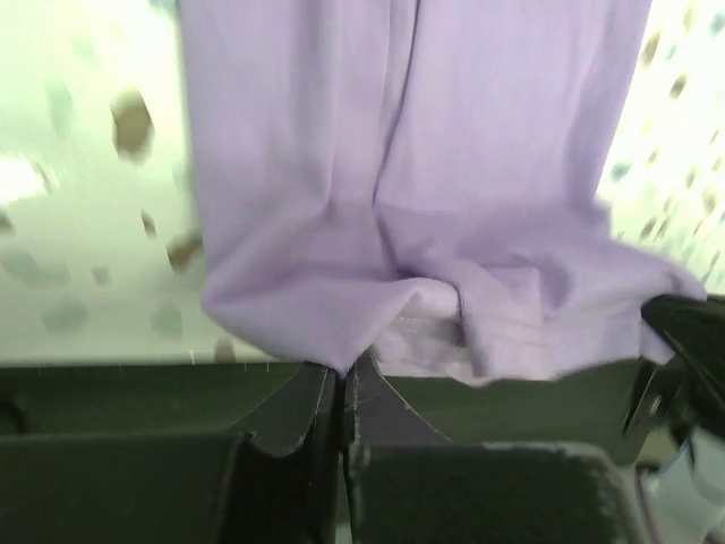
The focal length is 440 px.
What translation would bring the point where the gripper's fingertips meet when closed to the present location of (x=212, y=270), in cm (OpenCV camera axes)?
(-5.3, -2.7, 2.4)

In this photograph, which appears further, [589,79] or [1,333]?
[589,79]

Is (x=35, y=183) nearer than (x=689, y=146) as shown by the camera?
Yes

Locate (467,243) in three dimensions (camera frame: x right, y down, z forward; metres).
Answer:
(0.048, -0.016, 0.220)

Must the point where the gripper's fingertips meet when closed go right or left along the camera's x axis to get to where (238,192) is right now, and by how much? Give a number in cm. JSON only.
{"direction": "left", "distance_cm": 4.2}

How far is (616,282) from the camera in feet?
0.624

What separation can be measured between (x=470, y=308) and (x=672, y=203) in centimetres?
23.0

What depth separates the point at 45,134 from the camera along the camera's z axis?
0.140 metres

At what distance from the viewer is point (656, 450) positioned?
425 millimetres

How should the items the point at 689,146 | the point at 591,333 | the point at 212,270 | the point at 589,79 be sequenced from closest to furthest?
the point at 212,270 → the point at 591,333 → the point at 589,79 → the point at 689,146

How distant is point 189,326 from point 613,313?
18.7 centimetres

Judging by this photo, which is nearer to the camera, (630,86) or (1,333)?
(1,333)

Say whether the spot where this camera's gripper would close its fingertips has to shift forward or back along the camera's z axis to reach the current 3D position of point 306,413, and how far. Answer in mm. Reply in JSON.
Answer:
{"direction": "back", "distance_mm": 63}

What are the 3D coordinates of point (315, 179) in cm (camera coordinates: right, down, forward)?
(-2.2, -3.9, 17.9)

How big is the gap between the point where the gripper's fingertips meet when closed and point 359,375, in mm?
41

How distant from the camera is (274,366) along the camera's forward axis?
0.204m

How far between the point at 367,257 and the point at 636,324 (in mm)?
128

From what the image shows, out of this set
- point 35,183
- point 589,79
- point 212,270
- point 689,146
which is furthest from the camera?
point 689,146

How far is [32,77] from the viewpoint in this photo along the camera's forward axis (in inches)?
5.26

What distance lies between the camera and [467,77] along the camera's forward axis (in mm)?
200

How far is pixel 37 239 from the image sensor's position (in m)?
0.148

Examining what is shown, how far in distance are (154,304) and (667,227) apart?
0.335 metres

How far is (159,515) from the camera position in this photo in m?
0.030

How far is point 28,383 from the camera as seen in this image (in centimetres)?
16.1

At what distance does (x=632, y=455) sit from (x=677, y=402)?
0.064 m

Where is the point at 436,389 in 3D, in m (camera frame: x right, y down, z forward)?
(0.039, 0.066, 0.258)

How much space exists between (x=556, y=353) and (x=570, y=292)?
27 mm
